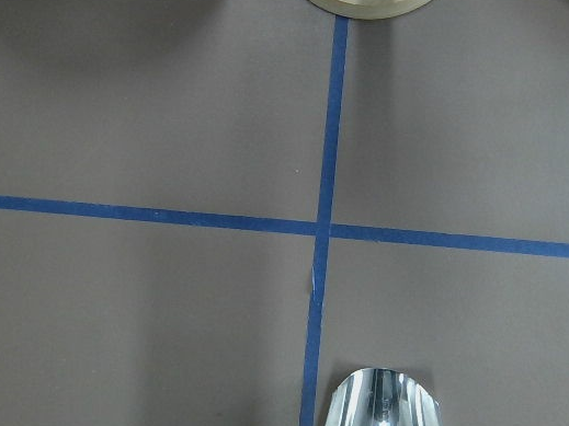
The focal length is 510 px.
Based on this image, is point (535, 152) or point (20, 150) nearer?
point (535, 152)

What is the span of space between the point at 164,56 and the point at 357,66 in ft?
0.475

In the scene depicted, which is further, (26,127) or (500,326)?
(26,127)

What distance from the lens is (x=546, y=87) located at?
363 mm

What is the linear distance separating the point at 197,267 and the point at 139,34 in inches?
7.17

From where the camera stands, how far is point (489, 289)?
0.359 metres

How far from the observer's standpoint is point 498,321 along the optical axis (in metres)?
0.357

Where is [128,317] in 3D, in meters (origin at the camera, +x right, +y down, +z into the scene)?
(-0.114, 0.077, 0.374)

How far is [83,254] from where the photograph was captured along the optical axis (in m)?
0.378

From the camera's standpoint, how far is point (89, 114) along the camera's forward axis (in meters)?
0.383

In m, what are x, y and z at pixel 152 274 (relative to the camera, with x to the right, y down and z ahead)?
(-0.097, 0.045, 0.374)

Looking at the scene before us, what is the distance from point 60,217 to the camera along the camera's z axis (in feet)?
1.250

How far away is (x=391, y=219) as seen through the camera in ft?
1.199

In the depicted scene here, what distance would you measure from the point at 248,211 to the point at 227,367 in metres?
0.114

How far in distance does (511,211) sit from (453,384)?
129mm

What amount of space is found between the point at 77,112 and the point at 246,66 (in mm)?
133

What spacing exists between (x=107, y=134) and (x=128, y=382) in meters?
0.185

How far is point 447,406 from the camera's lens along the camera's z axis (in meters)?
0.357

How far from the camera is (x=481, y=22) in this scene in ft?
1.209

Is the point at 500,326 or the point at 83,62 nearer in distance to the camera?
the point at 500,326

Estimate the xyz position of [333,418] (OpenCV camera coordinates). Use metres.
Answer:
(0.034, 0.141, 0.347)
